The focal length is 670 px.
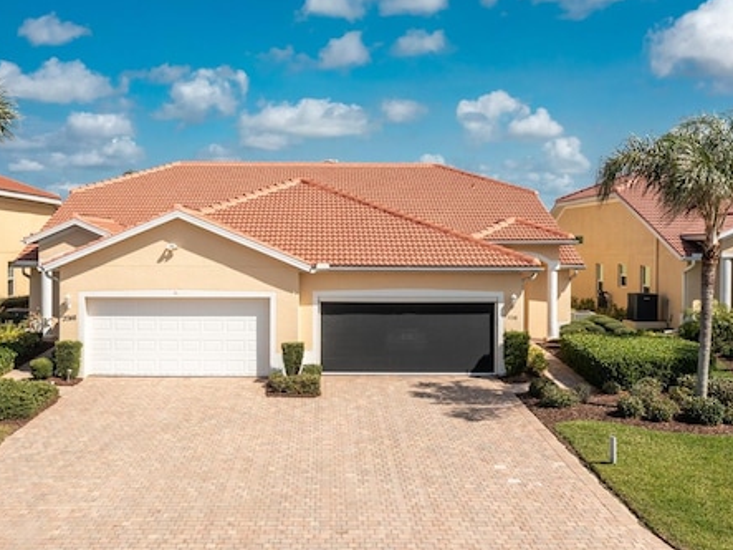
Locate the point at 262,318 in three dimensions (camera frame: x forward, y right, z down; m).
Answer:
(18.26, -2.84, 1.19)

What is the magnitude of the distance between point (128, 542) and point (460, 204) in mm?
20696

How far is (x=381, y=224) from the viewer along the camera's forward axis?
67.2ft

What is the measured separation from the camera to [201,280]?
1784 centimetres

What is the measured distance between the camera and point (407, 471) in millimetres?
11466

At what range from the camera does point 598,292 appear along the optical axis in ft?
108

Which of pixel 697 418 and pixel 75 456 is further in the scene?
pixel 697 418

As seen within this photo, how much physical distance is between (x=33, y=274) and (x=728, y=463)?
2234 centimetres

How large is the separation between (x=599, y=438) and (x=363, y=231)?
9.37 m

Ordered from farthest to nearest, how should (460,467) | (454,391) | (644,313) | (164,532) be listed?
(644,313)
(454,391)
(460,467)
(164,532)

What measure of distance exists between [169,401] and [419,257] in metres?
7.56

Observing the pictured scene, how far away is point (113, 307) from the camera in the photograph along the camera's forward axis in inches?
712

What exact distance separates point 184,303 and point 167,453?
260 inches

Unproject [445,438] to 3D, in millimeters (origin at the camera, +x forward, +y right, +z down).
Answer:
(13269, 1534, 3163)

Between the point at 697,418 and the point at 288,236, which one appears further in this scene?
the point at 288,236

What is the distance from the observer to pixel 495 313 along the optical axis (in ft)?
61.8

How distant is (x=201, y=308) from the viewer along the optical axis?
18.2 meters

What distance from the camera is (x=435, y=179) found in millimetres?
29849

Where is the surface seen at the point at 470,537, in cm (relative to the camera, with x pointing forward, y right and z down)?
(912, 138, 348)

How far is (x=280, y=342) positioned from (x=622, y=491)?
9.82 m

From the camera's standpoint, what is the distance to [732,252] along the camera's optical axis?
82.5 feet

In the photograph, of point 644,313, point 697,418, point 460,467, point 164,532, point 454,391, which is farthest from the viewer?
point 644,313

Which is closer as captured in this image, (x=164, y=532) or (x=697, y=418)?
(x=164, y=532)
